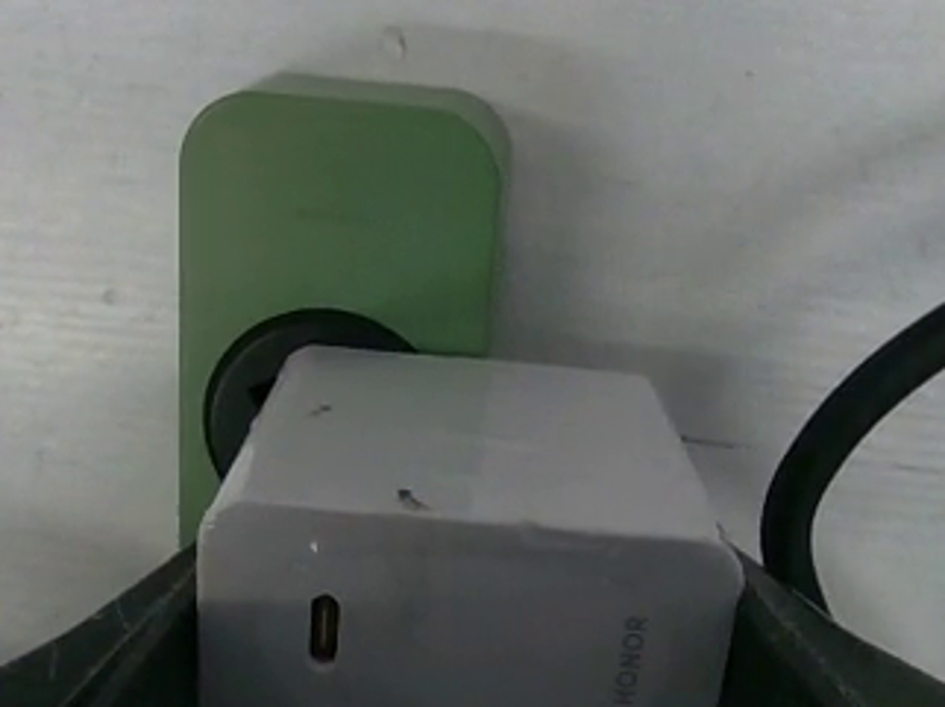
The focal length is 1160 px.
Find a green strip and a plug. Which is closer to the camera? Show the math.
Green strip: at (344, 206), depth ≈ 16.3 cm
Plug: at (468, 558), depth ≈ 11.5 cm
Compare the depths: 11.5 < 16.3
Answer: plug
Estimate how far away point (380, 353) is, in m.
0.163
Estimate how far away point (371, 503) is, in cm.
11.5
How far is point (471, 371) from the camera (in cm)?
15.8
